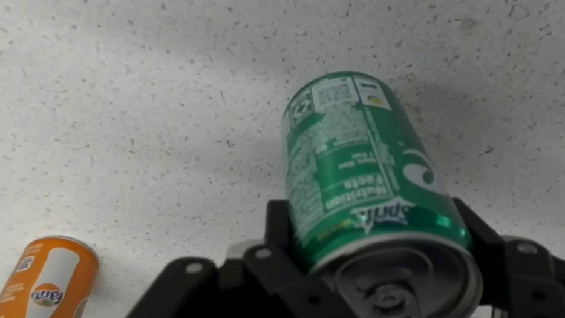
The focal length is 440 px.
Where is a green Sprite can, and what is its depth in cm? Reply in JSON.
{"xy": [380, 232], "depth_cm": 12.4}
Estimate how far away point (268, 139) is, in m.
0.297
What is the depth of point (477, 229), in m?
0.138
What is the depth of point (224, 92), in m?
0.274
